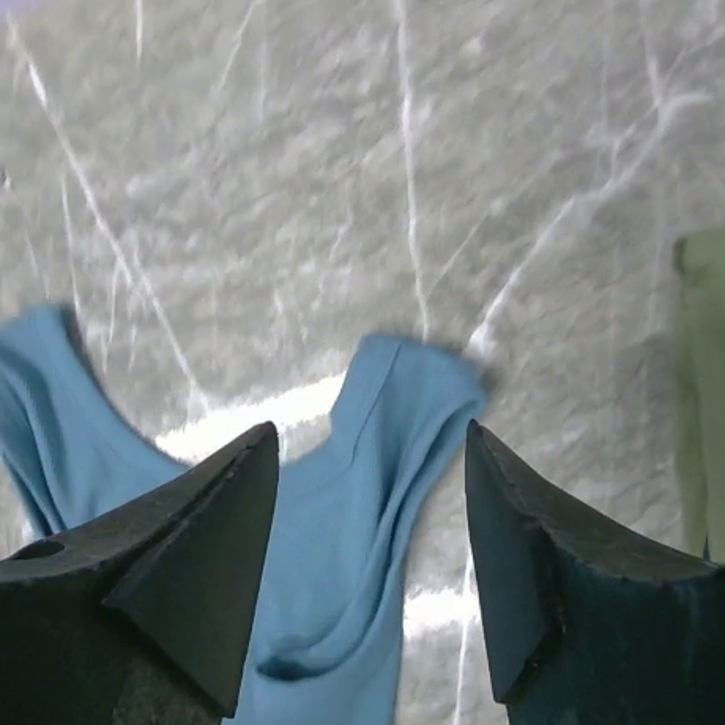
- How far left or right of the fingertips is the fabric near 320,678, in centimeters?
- Looks like 3.1 cm left.
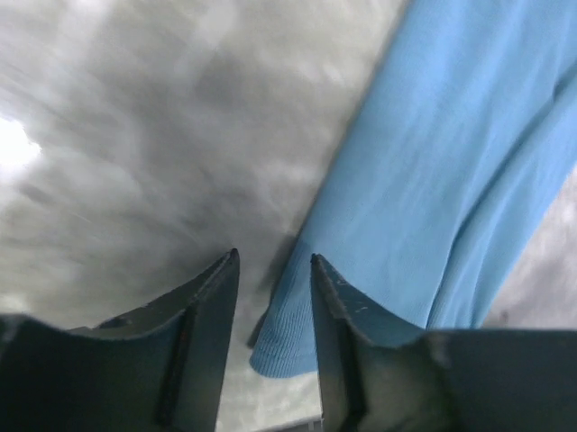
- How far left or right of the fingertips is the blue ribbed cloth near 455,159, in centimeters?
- Looks like 9.3 cm right.
